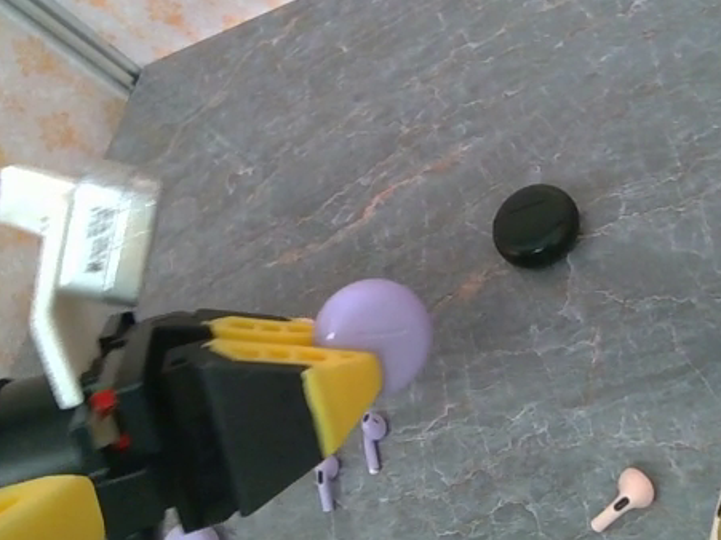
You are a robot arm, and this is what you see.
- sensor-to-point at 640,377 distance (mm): 284
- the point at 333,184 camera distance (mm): 486
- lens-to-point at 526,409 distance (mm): 313
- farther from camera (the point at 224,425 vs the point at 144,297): point at 144,297
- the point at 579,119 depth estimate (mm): 369
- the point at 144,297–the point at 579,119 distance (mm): 408
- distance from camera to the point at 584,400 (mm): 296
